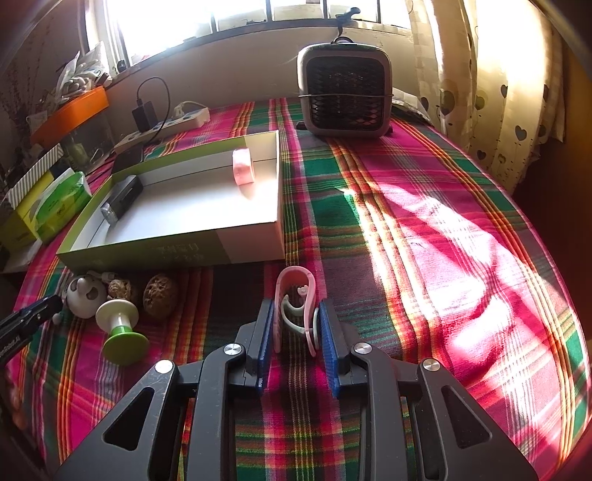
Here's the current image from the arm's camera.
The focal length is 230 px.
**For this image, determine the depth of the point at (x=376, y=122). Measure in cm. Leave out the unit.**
24.2

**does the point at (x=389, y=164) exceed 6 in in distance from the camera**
Yes.

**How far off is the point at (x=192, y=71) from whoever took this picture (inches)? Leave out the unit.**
16.4

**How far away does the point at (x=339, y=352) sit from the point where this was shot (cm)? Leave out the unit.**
7.5

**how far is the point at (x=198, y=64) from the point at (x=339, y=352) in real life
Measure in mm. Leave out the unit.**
662

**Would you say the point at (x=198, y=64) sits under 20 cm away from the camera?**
No.

